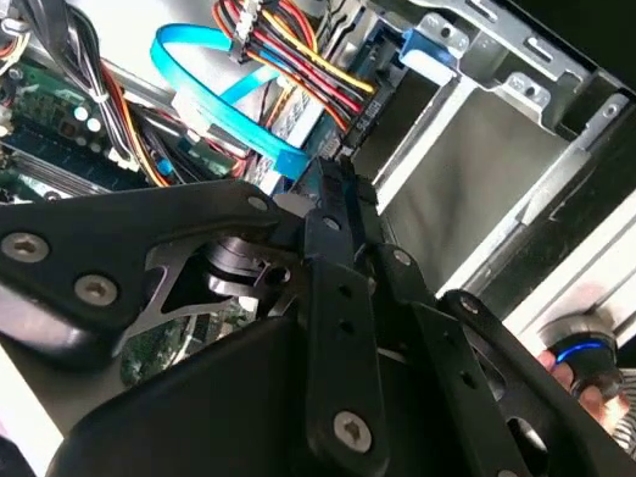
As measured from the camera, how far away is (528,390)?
101mm

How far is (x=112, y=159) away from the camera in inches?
11.30

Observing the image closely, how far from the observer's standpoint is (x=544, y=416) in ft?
0.319

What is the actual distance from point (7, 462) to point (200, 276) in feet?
1.028

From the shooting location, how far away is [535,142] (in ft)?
0.677

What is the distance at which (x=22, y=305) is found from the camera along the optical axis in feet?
0.211

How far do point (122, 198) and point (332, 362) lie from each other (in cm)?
5.0

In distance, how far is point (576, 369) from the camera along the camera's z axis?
1.331 ft

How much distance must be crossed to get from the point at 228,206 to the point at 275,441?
5.3 cm

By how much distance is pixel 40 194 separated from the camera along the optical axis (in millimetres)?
322

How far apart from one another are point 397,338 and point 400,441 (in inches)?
1.13

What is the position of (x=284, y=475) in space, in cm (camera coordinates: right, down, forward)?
(-0.4, 3.0, 6.3)

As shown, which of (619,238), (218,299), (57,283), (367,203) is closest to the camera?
(57,283)

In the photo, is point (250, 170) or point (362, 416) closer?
point (362, 416)

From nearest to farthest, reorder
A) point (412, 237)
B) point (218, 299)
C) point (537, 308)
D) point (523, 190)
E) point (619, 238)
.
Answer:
point (218, 299), point (523, 190), point (412, 237), point (619, 238), point (537, 308)

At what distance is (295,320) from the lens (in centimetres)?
8.9

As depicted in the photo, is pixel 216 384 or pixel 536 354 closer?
pixel 216 384

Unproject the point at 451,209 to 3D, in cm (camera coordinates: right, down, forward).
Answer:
(7.0, -1.5, 25.6)

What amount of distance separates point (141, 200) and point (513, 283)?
14.1 cm

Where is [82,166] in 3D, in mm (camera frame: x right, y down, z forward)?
(-145, -44, 291)

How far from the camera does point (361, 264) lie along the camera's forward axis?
12.7cm

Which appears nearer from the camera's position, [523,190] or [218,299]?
[218,299]

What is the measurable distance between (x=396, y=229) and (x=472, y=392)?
0.734 feet
